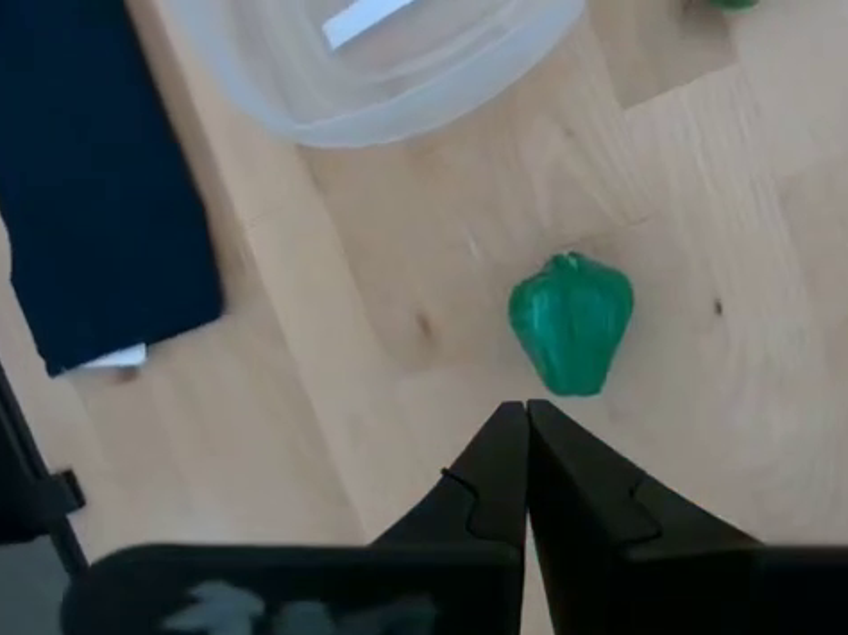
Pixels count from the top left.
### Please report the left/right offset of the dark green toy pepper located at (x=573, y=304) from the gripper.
3.0 centimeters right

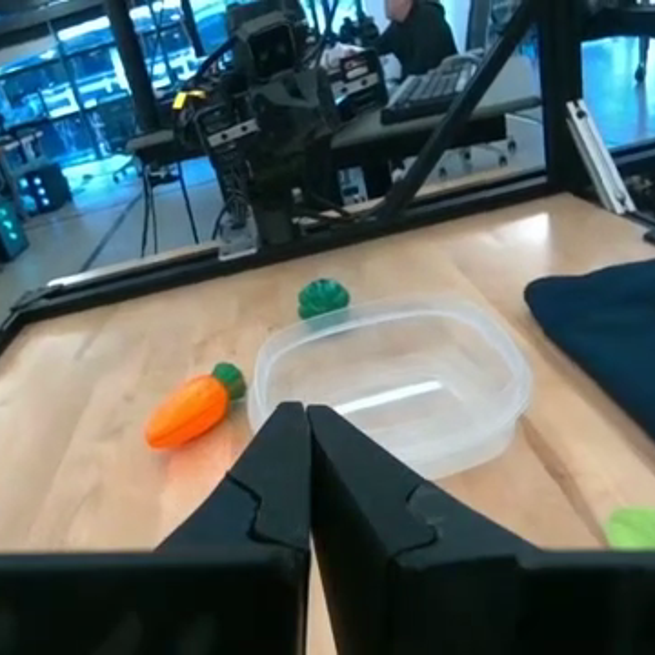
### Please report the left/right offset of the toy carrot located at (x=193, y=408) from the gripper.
5.9 centimeters left

